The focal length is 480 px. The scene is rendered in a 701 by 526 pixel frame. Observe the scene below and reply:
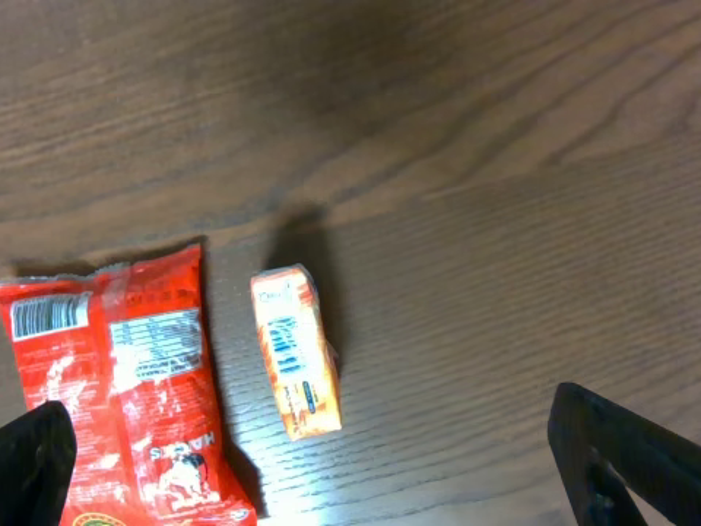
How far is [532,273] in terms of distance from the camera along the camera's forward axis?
0.880 feet

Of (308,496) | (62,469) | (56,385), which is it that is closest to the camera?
(62,469)

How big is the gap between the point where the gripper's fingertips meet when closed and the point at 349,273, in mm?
169

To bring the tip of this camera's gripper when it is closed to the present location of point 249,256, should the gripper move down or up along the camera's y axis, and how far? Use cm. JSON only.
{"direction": "up", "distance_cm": 3.8}

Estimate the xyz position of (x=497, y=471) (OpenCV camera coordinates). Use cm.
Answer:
(7.9, 11.4, 26.8)

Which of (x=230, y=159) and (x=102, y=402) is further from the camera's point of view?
(x=230, y=159)

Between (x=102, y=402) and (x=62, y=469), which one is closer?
(x=62, y=469)

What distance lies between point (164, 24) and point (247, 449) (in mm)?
240

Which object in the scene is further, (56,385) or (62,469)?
(56,385)

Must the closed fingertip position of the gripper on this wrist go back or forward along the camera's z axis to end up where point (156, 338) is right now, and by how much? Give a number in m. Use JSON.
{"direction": "forward", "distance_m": 0.131}

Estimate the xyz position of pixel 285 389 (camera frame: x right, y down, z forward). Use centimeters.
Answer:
(-2.9, 5.6, 20.8)

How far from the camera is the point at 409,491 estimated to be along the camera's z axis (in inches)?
10.41

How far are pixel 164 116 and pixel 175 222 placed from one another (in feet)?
0.20

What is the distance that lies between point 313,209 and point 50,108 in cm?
15.8

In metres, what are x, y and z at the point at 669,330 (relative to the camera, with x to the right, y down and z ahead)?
(0.171, 0.037, 0.274)

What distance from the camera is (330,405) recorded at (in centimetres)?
21.2

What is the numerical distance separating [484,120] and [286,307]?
15.1 centimetres

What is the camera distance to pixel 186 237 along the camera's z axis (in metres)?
0.25

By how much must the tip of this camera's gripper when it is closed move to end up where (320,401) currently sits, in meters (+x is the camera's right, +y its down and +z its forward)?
(-0.003, 0.027, 0.116)

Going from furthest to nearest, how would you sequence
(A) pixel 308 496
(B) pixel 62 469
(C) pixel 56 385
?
(A) pixel 308 496
(C) pixel 56 385
(B) pixel 62 469

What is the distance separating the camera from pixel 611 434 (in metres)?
0.08

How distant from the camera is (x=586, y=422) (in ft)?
0.29

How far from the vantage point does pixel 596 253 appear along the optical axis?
27.1 centimetres

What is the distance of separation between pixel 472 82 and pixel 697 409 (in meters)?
0.21

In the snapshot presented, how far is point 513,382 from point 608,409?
193 millimetres

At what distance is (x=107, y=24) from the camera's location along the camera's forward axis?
248mm

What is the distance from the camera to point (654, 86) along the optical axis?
0.894 ft
